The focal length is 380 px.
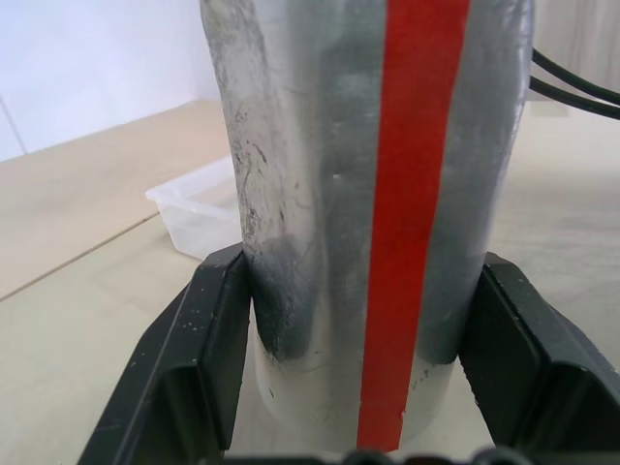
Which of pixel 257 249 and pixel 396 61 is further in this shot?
pixel 257 249

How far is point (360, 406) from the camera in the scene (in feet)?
0.269

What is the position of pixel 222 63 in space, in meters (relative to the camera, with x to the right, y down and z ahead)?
(-0.016, -0.031, 0.068)

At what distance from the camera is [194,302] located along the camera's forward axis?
0.233 feet

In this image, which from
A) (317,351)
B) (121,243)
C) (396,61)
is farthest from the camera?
(121,243)

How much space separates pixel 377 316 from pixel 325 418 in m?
0.033

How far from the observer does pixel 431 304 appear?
0.231ft

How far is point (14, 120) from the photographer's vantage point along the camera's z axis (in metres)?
0.544

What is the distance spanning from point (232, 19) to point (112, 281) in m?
0.236

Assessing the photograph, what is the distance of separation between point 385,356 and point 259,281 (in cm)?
3.0

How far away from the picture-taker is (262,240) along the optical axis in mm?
74

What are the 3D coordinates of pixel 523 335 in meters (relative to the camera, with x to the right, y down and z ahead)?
(0.036, 0.017, 0.063)

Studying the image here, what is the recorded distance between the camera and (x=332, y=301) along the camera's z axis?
6.9 centimetres

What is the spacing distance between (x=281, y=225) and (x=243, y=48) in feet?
0.099

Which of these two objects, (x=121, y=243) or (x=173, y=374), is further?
(x=121, y=243)

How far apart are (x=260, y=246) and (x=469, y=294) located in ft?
0.139

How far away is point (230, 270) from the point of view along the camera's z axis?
0.266ft

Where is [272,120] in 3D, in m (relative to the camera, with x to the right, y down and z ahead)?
(-0.006, -0.018, 0.062)

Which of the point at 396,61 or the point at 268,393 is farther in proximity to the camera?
the point at 268,393

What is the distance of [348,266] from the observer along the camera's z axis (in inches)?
2.56

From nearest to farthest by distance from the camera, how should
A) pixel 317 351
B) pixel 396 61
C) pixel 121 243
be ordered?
pixel 396 61 < pixel 317 351 < pixel 121 243

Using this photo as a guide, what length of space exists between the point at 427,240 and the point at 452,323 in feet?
0.077

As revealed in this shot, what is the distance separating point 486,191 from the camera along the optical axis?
0.205ft
